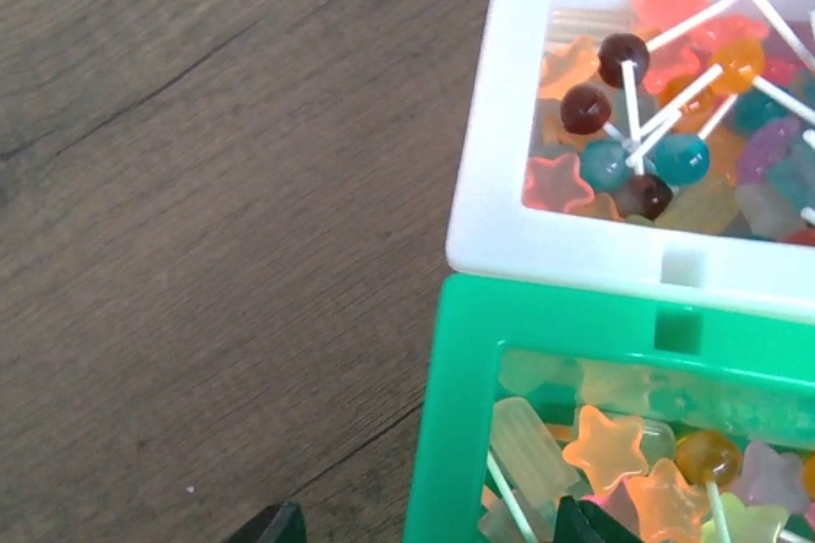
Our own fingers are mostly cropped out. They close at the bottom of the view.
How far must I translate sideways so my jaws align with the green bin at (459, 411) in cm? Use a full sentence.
Compared with the fingertips, the green bin at (459, 411) sits off to the side by 0.4 centimeters to the right.
